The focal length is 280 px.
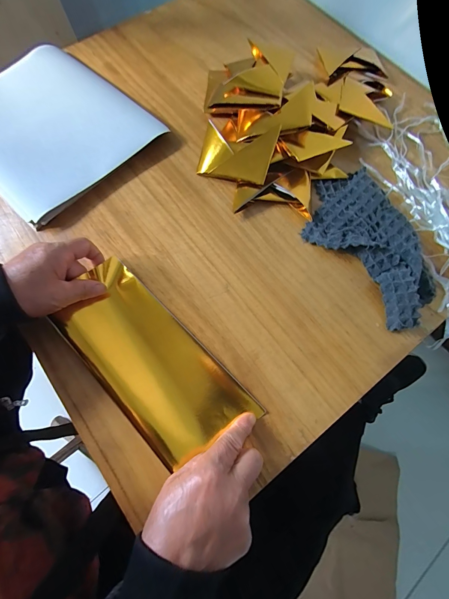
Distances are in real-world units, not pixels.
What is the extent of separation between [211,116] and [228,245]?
0.703 ft

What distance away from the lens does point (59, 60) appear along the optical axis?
0.426 meters

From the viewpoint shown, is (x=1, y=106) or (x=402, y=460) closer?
(x=1, y=106)

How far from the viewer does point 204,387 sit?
0.298m

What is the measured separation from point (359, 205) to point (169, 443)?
14.06 inches

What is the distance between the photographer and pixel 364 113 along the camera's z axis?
1.263 feet

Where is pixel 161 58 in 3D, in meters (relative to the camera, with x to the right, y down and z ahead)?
(-0.099, -0.379, 0.444)

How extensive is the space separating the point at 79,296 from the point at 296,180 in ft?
1.016

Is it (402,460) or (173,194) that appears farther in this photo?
(402,460)

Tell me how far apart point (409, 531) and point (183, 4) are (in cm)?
118.3

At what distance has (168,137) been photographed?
0.391 meters

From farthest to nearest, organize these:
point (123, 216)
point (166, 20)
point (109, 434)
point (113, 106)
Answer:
point (166, 20)
point (113, 106)
point (123, 216)
point (109, 434)

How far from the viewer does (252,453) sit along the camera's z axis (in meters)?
0.251

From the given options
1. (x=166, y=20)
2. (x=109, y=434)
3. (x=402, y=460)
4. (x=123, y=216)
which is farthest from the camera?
(x=402, y=460)

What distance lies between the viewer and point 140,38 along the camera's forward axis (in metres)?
0.461

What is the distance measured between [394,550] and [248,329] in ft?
2.258

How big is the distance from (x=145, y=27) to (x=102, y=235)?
15.53 inches

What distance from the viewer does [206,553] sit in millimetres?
203

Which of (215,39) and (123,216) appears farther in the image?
(215,39)

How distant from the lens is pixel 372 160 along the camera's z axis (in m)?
0.404

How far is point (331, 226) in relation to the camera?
35.7 centimetres

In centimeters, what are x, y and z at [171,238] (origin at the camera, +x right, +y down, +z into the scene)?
(-6.6, -7.6, 35.2)

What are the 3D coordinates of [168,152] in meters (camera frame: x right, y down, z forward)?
(-0.079, -0.205, 0.395)
